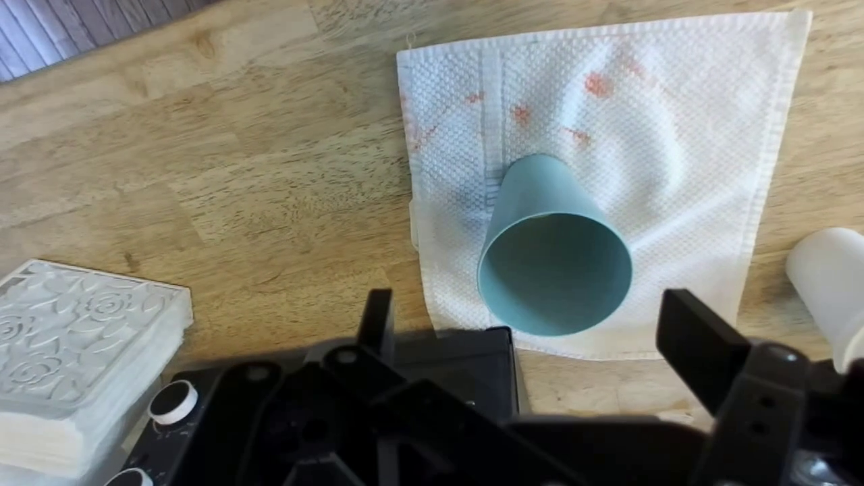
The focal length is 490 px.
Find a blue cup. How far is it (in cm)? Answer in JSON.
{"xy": [556, 262], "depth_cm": 35.3}
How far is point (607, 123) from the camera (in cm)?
36.6
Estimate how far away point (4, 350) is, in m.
0.400
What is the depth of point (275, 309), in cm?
50.1
